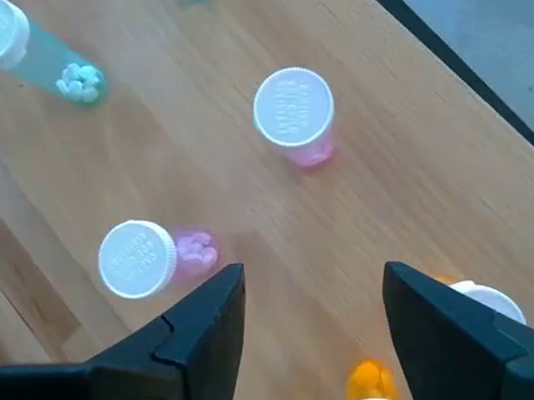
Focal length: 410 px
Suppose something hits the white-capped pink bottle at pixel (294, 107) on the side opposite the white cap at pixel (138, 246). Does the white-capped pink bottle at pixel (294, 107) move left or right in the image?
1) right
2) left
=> 2
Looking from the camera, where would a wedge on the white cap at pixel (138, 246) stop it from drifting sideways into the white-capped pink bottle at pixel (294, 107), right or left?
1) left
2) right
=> 2
